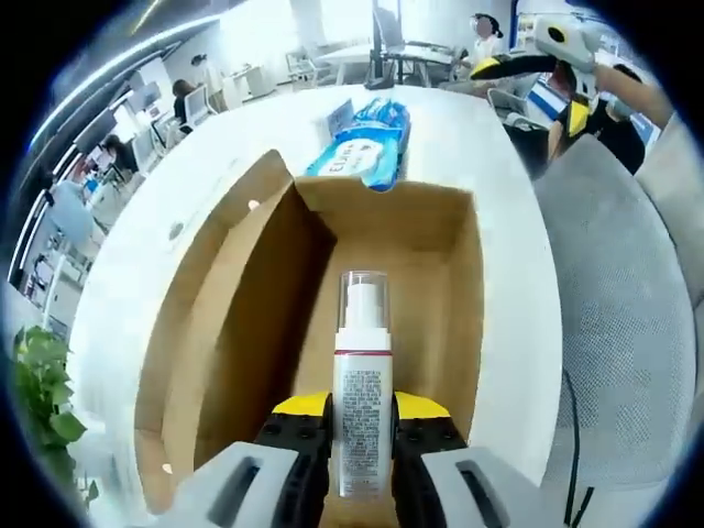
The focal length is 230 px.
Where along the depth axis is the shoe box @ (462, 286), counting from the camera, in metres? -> Around 0.171 m
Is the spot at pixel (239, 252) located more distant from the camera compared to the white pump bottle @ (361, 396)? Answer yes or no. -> Yes
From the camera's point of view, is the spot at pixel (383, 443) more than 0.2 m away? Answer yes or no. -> No
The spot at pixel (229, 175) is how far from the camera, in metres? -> Around 0.366 m
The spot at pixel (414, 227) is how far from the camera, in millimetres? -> Around 207 mm
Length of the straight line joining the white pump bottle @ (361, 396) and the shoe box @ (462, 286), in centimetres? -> Around 12.0 cm
